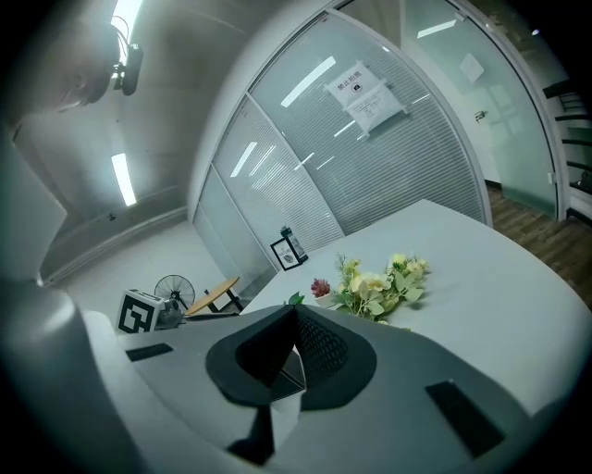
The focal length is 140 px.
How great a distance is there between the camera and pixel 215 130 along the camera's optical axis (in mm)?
1446

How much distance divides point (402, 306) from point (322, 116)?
3.902 feet

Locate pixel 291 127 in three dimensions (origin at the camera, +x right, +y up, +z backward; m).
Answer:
(-0.038, 0.893, -0.985)

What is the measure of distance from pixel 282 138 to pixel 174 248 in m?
3.582

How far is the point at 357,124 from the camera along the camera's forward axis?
749mm

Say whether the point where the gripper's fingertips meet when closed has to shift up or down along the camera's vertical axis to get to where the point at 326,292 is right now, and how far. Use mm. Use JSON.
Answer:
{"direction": "down", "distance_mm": 97}

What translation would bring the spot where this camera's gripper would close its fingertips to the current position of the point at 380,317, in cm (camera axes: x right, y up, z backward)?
(17.5, -11.0, -12.5)

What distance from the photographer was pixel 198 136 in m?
1.664

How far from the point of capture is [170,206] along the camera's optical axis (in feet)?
9.461

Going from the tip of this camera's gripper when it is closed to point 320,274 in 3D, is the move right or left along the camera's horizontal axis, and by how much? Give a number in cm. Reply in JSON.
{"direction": "right", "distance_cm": 11.1}

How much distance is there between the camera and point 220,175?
5.725 feet

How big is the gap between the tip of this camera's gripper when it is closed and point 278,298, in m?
0.546

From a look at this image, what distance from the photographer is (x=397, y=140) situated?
0.667 m

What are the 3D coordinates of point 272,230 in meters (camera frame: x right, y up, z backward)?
(-0.278, 0.065, -1.601)

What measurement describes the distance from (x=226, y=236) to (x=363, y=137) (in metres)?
2.400

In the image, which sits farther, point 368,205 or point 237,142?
point 237,142

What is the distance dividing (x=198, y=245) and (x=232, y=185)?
242.0 centimetres

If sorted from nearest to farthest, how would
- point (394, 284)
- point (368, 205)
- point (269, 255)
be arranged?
point (394, 284)
point (368, 205)
point (269, 255)

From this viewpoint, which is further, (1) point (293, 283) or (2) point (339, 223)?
(2) point (339, 223)

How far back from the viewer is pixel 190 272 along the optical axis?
2.879 meters

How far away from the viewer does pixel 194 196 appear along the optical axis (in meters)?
2.459

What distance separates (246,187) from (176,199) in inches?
116.97

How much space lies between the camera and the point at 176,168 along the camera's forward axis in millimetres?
2397

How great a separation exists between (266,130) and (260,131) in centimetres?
8.9

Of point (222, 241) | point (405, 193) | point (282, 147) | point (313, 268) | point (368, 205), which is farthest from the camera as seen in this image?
point (222, 241)

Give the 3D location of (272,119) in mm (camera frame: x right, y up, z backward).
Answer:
(-215, 1037, -1034)

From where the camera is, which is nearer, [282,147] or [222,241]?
[282,147]
